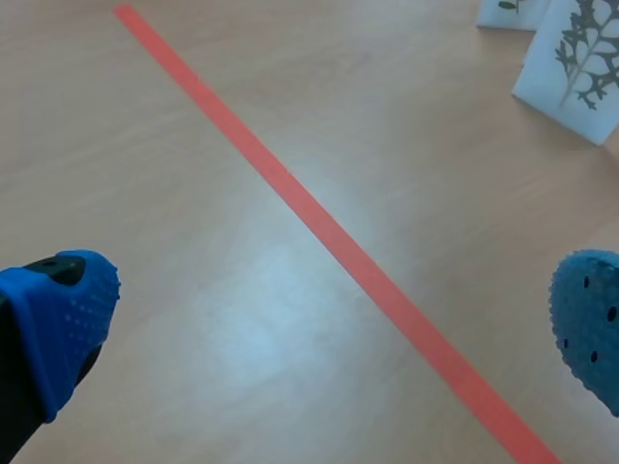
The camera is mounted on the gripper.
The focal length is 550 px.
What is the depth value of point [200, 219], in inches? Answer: around 14.5 inches
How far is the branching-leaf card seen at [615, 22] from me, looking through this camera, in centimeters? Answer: around 38.6 centimeters
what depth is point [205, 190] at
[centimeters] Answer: around 38.2 centimeters
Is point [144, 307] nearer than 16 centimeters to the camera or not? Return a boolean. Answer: false
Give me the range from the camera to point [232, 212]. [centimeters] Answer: around 37.2 centimeters
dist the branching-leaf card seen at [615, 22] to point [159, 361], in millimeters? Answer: around 376 millimeters
